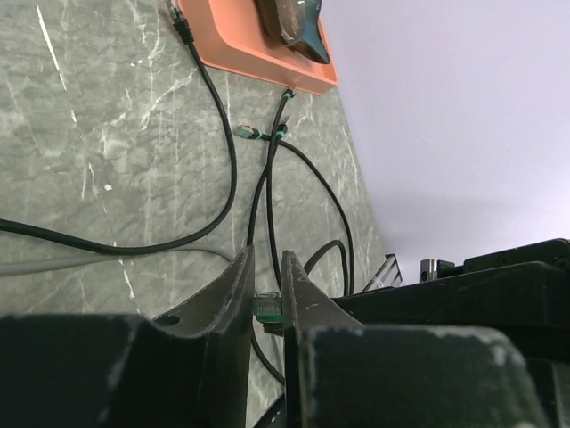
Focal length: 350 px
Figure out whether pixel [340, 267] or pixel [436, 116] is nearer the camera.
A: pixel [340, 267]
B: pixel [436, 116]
A
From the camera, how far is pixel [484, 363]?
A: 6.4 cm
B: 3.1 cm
B
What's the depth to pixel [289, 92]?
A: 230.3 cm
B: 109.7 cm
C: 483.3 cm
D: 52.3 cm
D
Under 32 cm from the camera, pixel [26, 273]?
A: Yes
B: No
A
